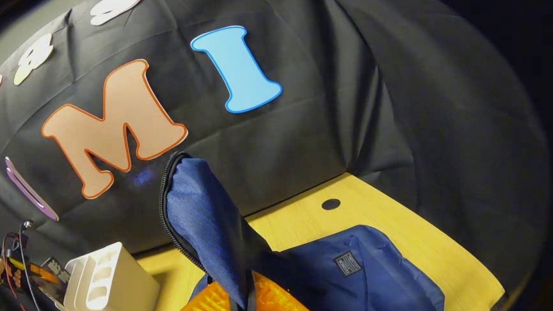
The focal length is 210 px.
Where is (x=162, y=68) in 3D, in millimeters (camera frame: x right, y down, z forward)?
(-271, -270, 422)

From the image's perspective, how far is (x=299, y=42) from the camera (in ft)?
1.760

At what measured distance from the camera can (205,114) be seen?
47.6 centimetres

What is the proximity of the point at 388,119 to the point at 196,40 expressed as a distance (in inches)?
25.25

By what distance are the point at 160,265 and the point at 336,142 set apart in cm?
71.6

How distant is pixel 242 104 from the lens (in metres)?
0.499

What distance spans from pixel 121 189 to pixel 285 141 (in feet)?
1.558

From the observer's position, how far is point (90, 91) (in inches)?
13.64

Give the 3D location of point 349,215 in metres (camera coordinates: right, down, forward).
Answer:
(0.192, 0.167, 0.483)

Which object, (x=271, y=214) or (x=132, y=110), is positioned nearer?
(x=132, y=110)

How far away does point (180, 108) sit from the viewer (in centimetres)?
45.4

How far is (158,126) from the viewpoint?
44.0cm

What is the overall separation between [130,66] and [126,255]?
55.3 cm

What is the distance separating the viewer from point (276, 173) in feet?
1.888

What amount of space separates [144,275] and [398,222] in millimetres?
652

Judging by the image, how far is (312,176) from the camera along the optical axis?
62.5 cm

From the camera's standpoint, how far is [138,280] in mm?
320

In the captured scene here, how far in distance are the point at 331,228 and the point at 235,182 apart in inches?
11.34

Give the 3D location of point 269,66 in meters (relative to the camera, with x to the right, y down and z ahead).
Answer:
(-0.009, -0.274, 0.508)

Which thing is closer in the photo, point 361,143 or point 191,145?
point 191,145
